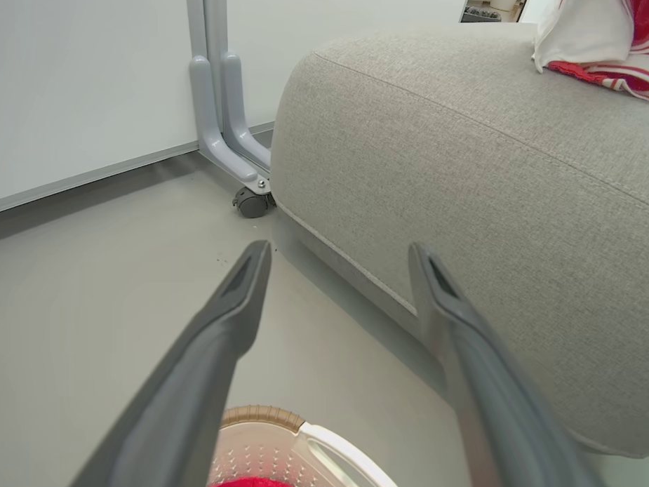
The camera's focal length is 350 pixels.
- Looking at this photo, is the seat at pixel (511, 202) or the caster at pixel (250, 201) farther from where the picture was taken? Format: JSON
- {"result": "caster"}
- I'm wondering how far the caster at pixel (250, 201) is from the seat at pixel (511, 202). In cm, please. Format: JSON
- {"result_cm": 46}
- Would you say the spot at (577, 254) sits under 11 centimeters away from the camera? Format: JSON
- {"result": false}
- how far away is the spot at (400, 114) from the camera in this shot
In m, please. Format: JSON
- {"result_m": 0.33}
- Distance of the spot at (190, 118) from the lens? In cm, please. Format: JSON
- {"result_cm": 64}
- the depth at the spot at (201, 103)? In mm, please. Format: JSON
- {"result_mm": 631}
